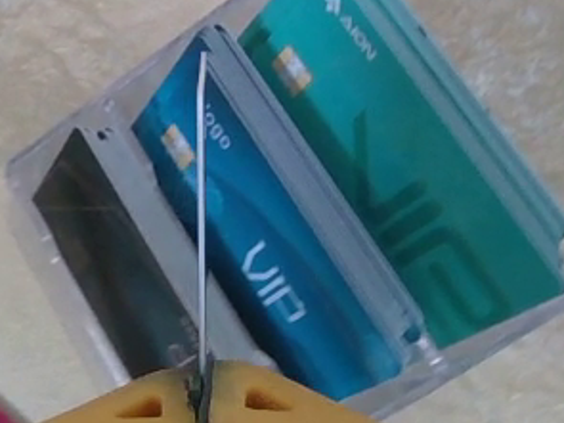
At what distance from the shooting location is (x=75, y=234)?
19.2 centimetres

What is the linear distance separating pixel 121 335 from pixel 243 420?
120mm

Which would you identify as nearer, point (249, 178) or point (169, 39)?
point (249, 178)

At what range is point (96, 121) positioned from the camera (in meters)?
0.189

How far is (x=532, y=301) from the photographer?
6.56 inches

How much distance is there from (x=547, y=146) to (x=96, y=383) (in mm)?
156

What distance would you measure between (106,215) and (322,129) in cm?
5.8

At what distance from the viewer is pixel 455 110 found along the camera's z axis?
0.167 meters

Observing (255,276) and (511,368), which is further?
(511,368)

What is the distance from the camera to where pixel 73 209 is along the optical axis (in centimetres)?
19.1

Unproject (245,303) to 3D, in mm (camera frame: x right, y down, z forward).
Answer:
(-9, 20, 173)

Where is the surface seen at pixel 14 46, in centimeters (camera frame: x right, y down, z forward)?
(-9.1, -5.6, 24.5)

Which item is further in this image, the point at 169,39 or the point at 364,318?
the point at 169,39

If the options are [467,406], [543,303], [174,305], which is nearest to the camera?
[543,303]

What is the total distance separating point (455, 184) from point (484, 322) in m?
0.032

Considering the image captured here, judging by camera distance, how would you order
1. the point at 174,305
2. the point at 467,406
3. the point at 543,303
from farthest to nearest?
the point at 467,406, the point at 174,305, the point at 543,303

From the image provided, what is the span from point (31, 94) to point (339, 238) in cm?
13.0

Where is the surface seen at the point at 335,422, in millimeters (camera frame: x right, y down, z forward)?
(5, 21, 79)

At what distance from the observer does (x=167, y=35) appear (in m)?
0.245

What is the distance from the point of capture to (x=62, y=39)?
245 mm

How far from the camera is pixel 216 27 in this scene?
0.568ft

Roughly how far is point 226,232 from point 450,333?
0.186 feet

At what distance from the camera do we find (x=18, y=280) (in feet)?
0.774
